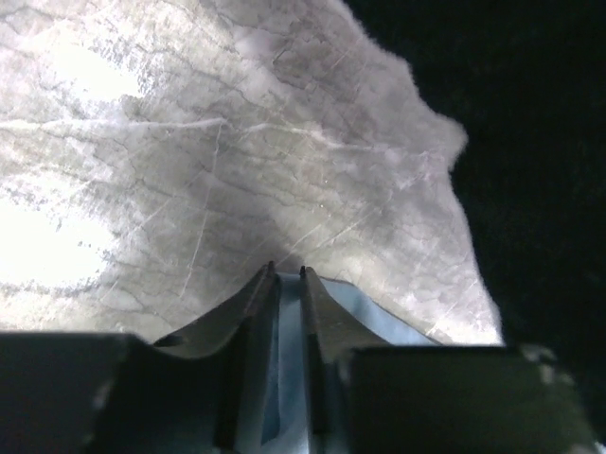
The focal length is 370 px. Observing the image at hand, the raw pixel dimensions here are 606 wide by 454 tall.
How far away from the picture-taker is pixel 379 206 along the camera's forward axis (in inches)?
6.41

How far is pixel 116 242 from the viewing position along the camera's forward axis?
13.0 centimetres

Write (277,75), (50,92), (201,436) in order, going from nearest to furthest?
(201,436) → (50,92) → (277,75)

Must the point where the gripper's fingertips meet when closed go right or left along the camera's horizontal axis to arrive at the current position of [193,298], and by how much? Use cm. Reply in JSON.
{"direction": "left", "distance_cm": 3.6}

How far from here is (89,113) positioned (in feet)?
0.385

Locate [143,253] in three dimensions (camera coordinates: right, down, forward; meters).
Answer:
(-0.057, 0.009, 0.134)

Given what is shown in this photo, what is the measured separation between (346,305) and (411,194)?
59 millimetres

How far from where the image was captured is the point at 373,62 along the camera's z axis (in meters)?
0.144

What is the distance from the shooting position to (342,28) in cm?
13.7

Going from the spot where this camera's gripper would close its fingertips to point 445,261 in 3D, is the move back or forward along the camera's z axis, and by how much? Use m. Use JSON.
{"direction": "forward", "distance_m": 0.035}

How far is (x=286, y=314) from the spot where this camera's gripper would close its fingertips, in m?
0.025

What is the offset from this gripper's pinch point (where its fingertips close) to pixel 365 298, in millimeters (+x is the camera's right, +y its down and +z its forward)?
(35, 14, 23)

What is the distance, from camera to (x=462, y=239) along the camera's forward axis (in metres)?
0.184

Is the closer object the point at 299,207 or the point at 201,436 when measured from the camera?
the point at 201,436

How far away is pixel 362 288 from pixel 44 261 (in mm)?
125

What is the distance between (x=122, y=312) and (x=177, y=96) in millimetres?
81

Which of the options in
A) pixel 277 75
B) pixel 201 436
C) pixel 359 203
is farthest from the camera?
pixel 359 203

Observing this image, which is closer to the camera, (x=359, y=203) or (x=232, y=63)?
(x=232, y=63)

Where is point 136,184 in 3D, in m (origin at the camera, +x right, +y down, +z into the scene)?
(-0.057, -0.015, 0.128)

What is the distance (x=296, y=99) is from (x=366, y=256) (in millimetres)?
74

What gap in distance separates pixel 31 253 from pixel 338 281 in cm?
11.6

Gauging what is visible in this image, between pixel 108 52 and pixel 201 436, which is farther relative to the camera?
pixel 108 52

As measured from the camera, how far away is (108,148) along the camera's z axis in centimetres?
12.2

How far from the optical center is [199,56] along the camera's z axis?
124 mm

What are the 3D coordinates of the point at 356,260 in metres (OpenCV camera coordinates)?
(0.025, 0.014, 0.166)

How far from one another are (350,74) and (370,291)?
95mm

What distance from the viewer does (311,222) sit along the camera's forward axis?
6.05 inches
